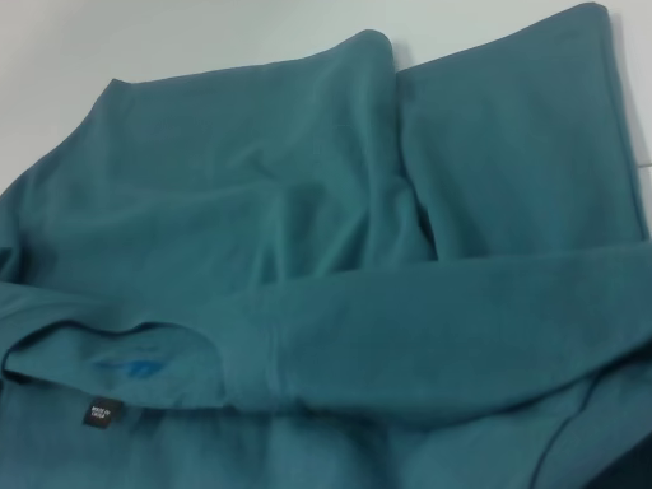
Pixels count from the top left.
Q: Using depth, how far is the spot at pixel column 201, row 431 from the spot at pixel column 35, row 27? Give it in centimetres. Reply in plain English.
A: About 73.8 cm apart.
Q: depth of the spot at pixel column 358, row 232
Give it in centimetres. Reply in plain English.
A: 40.3 cm or so.
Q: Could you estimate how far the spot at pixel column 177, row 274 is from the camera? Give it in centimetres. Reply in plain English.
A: I'd estimate 43.8 cm.
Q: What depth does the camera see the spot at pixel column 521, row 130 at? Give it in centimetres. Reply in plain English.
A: Roughly 42.0 cm from the viewpoint.
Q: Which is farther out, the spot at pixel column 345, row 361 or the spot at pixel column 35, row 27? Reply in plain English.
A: It would be the spot at pixel column 35, row 27.
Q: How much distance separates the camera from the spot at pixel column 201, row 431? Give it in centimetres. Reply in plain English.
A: About 34.4 cm from the camera.
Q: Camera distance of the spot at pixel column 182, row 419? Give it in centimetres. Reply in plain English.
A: 35.4 cm from the camera.
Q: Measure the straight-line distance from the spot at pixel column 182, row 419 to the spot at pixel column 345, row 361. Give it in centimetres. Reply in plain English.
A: They're about 8.2 cm apart.
